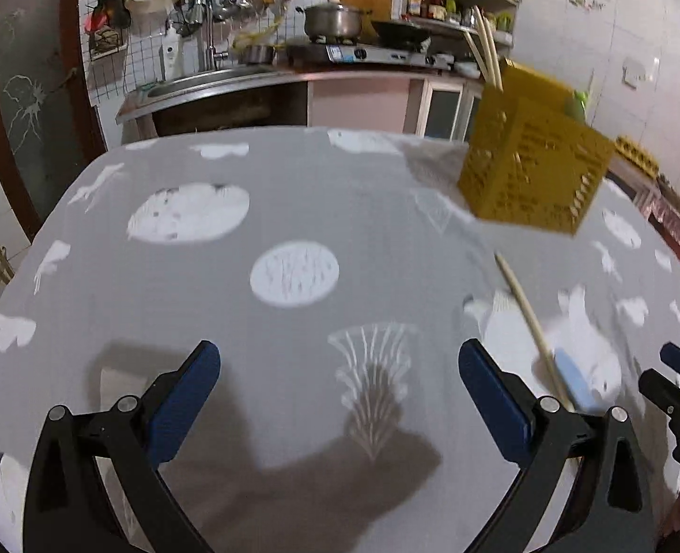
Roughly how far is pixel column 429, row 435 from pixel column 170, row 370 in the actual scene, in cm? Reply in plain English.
Pixel column 170, row 370 lies at a distance from pixel column 429, row 435 of about 14.7 cm.

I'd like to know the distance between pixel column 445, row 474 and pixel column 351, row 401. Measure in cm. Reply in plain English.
The distance of pixel column 445, row 474 from pixel column 351, row 401 is about 6.5 cm.

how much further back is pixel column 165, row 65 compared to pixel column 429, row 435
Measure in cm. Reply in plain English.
The offset in depth of pixel column 165, row 65 relative to pixel column 429, row 435 is 68.7 cm.

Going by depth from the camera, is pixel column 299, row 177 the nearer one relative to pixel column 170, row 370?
No

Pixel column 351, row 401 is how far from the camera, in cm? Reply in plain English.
Along the camera's viewing axis, pixel column 351, row 401 is 14.4 cm out.

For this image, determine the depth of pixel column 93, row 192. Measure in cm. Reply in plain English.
Along the camera's viewing axis, pixel column 93, row 192 is 24.6 cm out.

